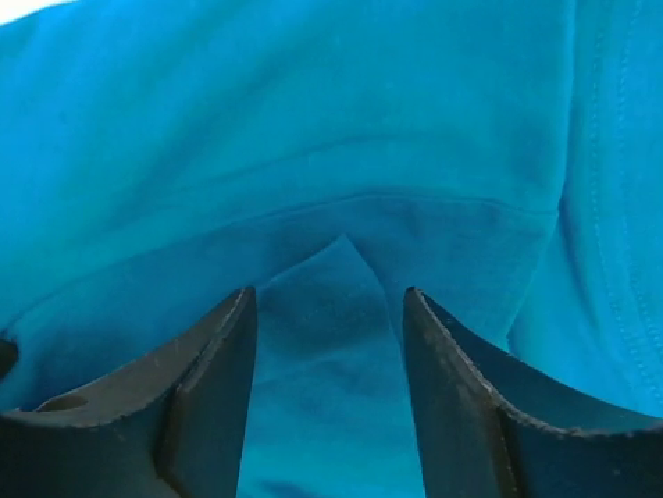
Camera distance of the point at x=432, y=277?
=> 6.3 in.
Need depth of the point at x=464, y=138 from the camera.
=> 5.8 in.
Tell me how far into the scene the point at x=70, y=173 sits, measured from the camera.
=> 6.3 in.
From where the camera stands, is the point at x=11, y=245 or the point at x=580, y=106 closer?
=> The point at x=580, y=106.
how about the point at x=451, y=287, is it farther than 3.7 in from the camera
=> Yes.
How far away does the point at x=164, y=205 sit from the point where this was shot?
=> 6.3 in.
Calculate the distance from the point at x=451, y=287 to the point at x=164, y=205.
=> 3.4 in.
